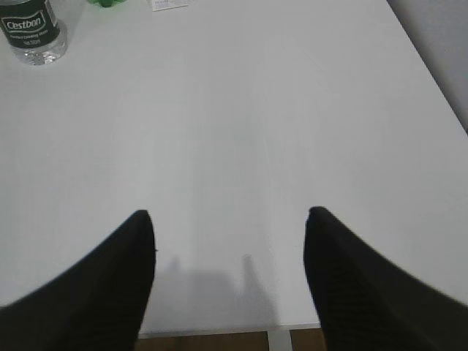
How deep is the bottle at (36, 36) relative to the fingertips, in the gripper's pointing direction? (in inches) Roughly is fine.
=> About 12 in along the axis.
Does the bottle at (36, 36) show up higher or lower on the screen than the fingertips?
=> In the image, the bottle at (36, 36) appears higher than the fingertips.
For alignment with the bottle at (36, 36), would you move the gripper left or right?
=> Pretty sure it's left.
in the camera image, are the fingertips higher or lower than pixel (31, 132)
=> The fingertips are lower in the camera image.
